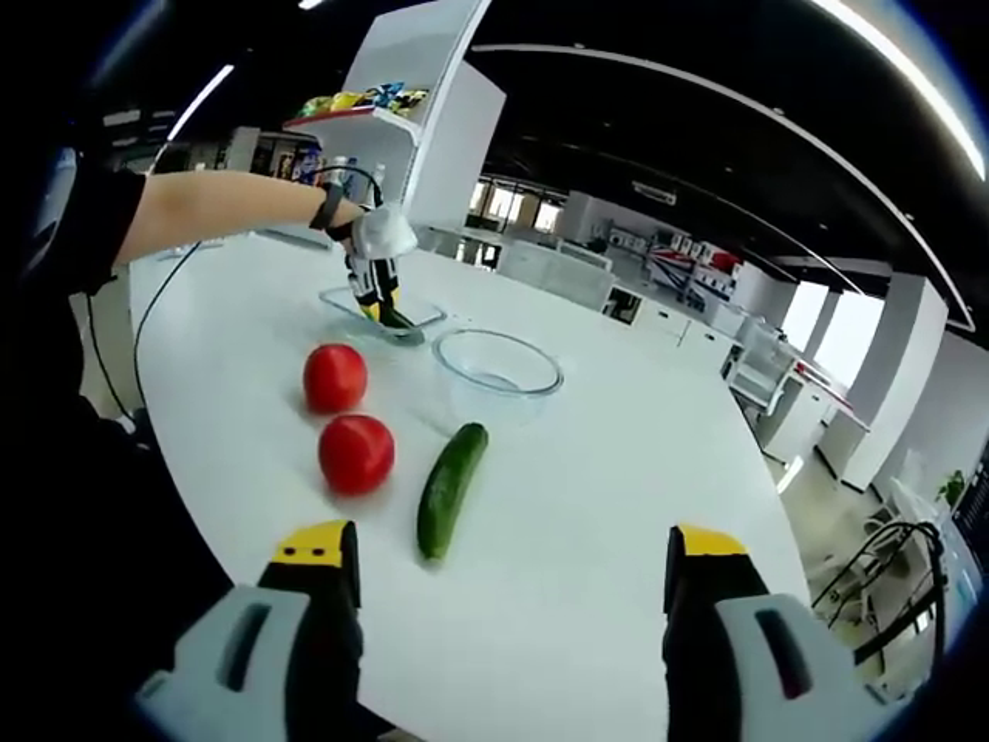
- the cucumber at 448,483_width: 32 millimeters.
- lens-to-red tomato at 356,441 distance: 224 millimeters.
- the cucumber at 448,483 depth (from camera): 248 millimeters.
